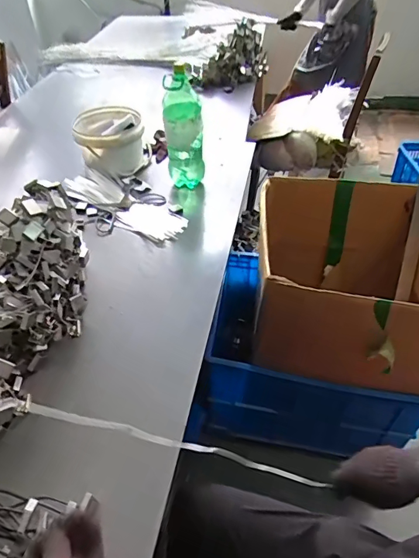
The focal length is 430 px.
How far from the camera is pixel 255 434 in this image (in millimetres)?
1425

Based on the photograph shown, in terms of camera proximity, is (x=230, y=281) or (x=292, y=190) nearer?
(x=292, y=190)

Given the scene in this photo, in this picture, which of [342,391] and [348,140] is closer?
[342,391]

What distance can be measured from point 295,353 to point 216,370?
0.734ft

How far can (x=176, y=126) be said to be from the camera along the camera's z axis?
113.6cm

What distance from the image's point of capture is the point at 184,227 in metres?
1.10

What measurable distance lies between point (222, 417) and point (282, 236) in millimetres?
627

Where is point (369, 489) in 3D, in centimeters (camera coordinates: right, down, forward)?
(24.7, 32.4, 66.3)

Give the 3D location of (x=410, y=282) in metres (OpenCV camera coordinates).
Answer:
(0.660, 0.011, 1.433)

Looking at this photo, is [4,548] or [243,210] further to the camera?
[243,210]

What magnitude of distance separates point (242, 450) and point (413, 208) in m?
0.93

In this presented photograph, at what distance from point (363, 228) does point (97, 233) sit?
2.561 feet

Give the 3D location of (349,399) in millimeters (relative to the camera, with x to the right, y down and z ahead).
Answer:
(389, 335, 1205)

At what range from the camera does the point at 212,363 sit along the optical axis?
117.9 centimetres

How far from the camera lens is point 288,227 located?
144.0 cm

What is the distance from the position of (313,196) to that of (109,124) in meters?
0.67

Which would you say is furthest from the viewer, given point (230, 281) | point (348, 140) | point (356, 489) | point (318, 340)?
point (348, 140)

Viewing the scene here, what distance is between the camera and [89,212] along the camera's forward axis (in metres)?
1.19

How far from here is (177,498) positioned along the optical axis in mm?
676

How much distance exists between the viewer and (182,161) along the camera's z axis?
1.24 m

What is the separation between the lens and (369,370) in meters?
1.12

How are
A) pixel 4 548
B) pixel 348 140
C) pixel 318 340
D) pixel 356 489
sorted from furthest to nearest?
pixel 348 140 → pixel 318 340 → pixel 356 489 → pixel 4 548

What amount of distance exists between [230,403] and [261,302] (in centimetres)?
44.6
